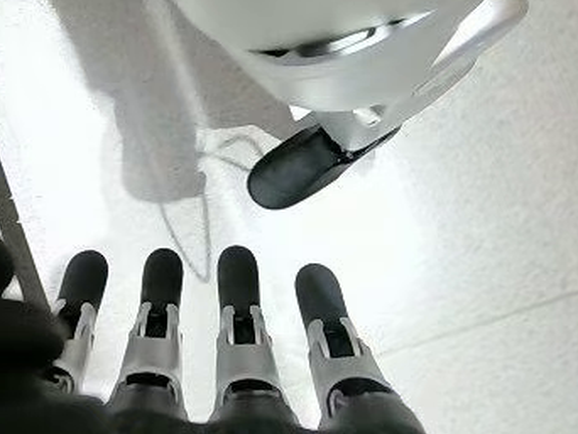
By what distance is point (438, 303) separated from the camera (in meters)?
0.631

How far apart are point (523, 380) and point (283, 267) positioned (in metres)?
0.264

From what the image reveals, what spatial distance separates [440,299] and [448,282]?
2.0 centimetres

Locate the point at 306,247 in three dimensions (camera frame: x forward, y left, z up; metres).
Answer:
(0.618, -0.018, -0.033)

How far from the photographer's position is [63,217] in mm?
591

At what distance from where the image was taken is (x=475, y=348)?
25.01 inches

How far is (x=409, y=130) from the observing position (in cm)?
62.1

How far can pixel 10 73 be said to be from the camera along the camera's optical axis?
0.580 metres

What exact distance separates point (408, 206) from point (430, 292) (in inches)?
3.70

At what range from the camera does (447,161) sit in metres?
0.626

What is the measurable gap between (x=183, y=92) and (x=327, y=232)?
23.0 cm

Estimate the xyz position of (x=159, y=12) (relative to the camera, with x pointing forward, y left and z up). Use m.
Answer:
(0.597, 0.151, 0.244)

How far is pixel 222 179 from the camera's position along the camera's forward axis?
60.9 cm

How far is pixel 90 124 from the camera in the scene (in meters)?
0.592

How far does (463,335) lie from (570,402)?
4.60 inches

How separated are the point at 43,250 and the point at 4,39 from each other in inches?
10.28

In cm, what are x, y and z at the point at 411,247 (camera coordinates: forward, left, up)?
(62.6, -12.8, -3.0)

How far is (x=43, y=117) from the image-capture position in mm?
585
